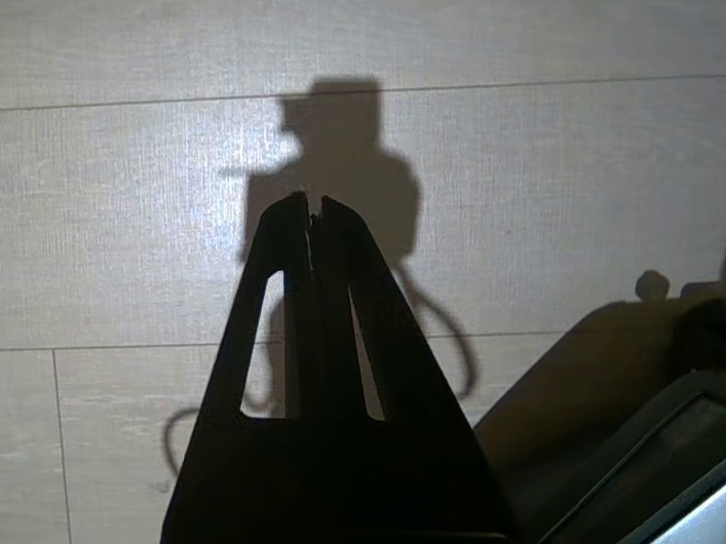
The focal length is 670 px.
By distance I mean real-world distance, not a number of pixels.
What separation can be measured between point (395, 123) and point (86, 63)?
9.83 inches

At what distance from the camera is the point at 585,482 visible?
1.303ft

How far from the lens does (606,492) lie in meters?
0.381

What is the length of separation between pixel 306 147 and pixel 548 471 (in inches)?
12.53

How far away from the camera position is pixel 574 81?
1.789 feet

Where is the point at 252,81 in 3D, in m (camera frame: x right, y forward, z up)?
(-0.088, 0.512, 0.150)

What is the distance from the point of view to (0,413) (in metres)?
0.531

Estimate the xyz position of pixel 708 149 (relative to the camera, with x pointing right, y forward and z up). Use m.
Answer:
(0.266, 0.568, 0.097)

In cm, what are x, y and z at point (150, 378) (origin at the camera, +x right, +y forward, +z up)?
(-17.9, 54.1, -9.0)

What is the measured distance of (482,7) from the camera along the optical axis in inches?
20.71

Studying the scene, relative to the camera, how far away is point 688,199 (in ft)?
1.879

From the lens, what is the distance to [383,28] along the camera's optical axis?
1.702 feet

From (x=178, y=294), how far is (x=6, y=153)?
0.181m

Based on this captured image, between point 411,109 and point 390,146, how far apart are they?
33 mm

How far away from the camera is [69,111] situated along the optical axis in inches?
19.57

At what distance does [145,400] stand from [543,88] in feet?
1.343

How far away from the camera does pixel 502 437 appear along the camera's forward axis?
1.927 feet

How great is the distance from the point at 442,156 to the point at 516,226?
0.270 feet
